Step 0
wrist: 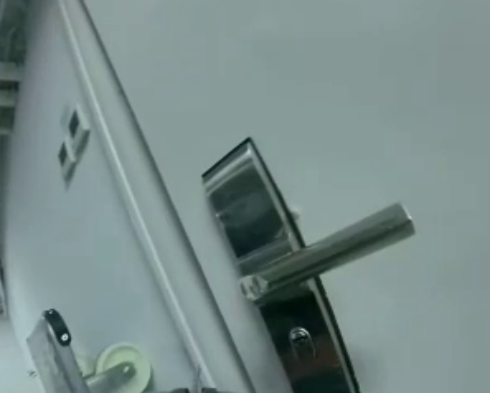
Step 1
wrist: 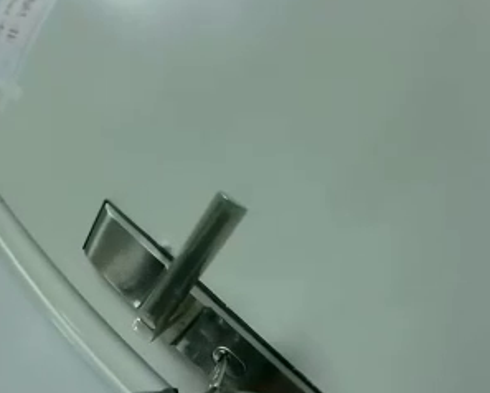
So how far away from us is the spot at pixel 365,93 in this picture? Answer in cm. 19.3 cm
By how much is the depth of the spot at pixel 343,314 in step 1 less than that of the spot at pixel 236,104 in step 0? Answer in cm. 7.3 cm
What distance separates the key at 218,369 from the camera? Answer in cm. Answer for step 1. 19.8 cm
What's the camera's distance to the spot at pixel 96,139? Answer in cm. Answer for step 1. 24.4 cm
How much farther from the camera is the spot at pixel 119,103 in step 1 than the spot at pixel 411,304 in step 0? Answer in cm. 6.0 cm
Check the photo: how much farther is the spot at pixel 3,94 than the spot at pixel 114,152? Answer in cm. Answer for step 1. 5.5 cm
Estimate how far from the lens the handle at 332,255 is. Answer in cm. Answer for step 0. 15.2 cm
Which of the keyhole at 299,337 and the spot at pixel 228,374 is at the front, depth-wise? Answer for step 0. the keyhole at 299,337
